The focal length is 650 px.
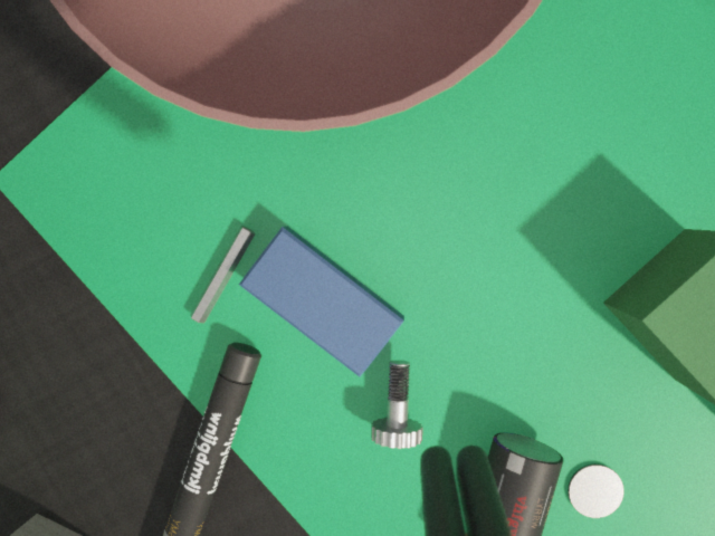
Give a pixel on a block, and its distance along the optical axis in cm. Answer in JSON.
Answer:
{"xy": [322, 300], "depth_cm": 23.2}

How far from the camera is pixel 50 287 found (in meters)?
0.255

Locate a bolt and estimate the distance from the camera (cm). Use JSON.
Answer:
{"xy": [397, 420], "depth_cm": 23.5}

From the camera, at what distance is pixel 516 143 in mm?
236

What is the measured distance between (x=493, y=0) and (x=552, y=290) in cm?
10.5

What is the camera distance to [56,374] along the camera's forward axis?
258mm

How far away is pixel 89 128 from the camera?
24.7 cm

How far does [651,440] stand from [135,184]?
0.219 m

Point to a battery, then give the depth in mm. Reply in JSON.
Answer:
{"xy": [524, 480], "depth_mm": 221}

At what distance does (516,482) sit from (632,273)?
0.290 ft

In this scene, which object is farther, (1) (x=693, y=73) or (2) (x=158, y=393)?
(2) (x=158, y=393)

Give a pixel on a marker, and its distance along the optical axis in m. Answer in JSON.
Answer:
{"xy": [213, 440], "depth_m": 0.241}

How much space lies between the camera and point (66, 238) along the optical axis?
0.252 m

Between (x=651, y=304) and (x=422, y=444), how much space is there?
0.100 meters

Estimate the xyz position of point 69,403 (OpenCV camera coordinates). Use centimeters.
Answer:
(-11.2, 5.3, 25.8)

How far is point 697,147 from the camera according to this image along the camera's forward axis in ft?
0.760

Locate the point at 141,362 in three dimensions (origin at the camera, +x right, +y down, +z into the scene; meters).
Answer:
(-0.084, 0.037, 0.255)

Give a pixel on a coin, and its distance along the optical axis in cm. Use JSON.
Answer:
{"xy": [596, 490], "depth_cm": 24.3}

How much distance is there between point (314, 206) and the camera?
0.799 ft

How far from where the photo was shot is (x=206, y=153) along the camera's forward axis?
0.245 m
